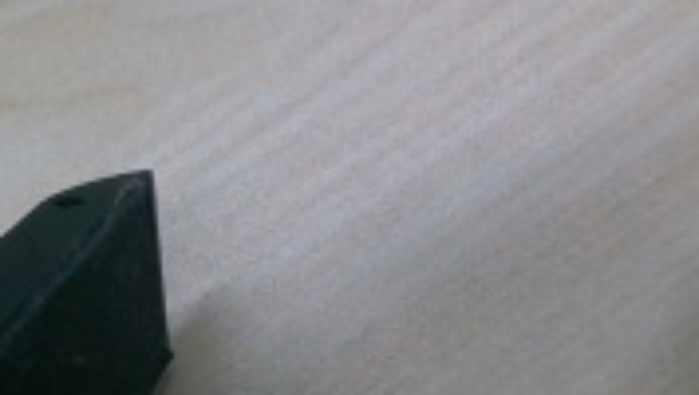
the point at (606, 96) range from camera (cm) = 11.9
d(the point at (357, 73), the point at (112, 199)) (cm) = 4.9
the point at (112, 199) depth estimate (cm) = 8.6
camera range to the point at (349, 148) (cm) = 11.8
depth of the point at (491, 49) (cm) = 12.4
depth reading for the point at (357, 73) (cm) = 12.4
